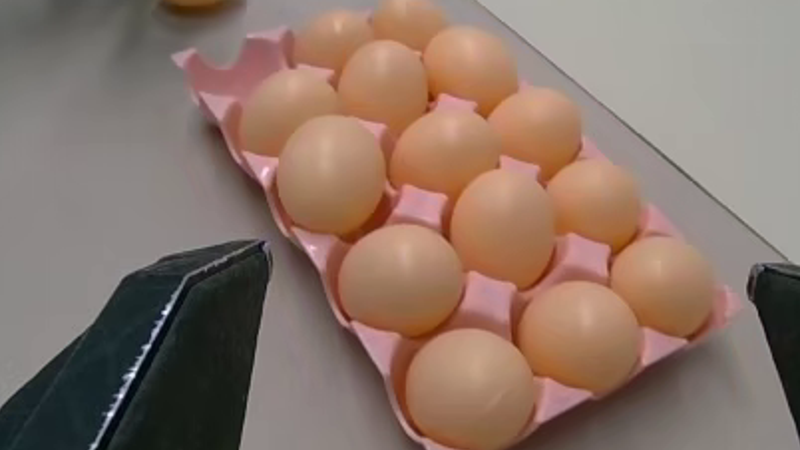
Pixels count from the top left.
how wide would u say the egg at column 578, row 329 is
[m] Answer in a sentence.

The egg at column 578, row 329 is approximately 0.039 metres in width.

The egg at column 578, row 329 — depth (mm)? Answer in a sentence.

The z-distance from the camera to the egg at column 578, row 329 is 252 millimetres.

